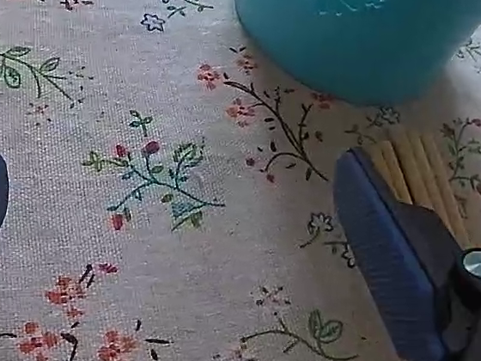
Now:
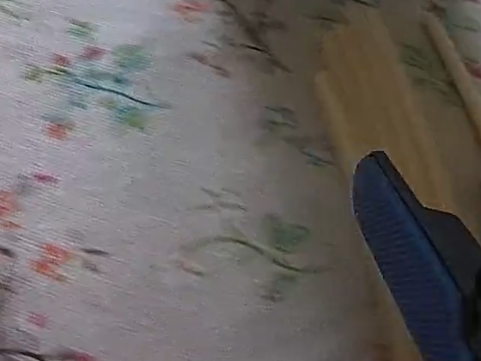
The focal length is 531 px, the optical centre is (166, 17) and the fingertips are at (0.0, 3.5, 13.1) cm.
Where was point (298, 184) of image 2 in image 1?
[335, 283]
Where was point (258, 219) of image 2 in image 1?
[302, 314]
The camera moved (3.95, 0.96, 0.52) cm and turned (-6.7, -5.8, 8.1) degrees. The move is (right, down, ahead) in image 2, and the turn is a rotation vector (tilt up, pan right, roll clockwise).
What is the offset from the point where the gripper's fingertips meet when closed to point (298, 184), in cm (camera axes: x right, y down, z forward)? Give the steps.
In image 1: (335, 283)
Lens distortion: too large to triangulate
Depth by eye ≈ 13.8 cm
Right of the camera ≈ 3.7 cm
Down from the camera ≈ 4.6 cm
Offset = (right, down, depth) − fingertips = (3.7, 4.6, 13.8) − (0.0, 3.5, 13.1) = (3.7, 1.1, 0.7) cm
Is that point where the fingertips would close? maybe
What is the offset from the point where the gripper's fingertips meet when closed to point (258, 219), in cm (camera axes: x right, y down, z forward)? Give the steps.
In image 1: (302, 314)
Lens distortion: too large to triangulate
Depth by eye ≈ 13.2 cm
Right of the camera ≈ 2.5 cm
Down from the camera ≈ 5.4 cm
Offset = (right, down, depth) − fingertips = (2.5, 5.4, 13.2) − (0.0, 3.5, 13.1) = (2.5, 1.9, 0.1) cm
Is that point where the fingertips would close? no
